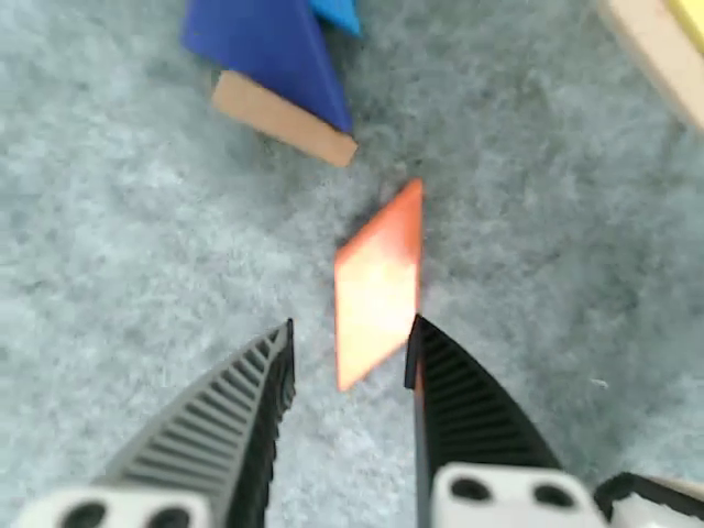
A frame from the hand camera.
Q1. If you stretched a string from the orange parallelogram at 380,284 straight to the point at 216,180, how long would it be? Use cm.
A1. About 5.8cm

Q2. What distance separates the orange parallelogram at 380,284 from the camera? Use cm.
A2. About 15.1cm

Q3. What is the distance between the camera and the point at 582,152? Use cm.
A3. About 14.3cm

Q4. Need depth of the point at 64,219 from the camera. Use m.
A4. About 0.153m

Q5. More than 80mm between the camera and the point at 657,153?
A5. Yes

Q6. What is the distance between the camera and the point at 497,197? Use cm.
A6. About 14.9cm

